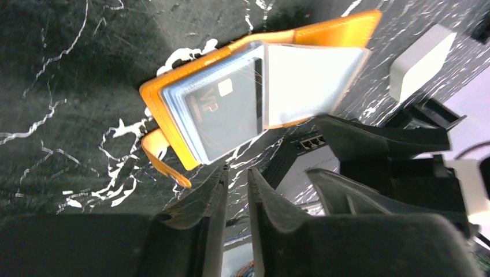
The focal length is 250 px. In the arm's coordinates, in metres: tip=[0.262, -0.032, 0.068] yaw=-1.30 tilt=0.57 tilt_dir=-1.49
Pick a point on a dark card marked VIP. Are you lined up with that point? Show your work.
Dark card marked VIP: at (222, 110)
Spot straight below the gripper: (203, 122)
Error right in the picture ≈ 0.015 m
Error up in the picture ≈ 0.003 m
Picture right, in the arm's axes = (cos(yaw), sin(yaw)) = (cos(-1.30), sin(-1.30)) = (0.267, -0.964)
Picture up, in the arm's axes = (-sin(yaw), cos(yaw)) = (0.964, 0.267)
Move = error right · picture right + error up · picture up = 0.015 · (0.267, -0.964) + 0.003 · (0.964, 0.267) = (0.007, -0.014) m
New position = tip + move = (0.262, -0.032) + (0.007, -0.014) = (0.269, -0.046) m
Length of the move = √(0.007² + (-0.014)²) = 0.016 m
Lined up (within 0.02 m)? 0.016 < 0.02, so yes
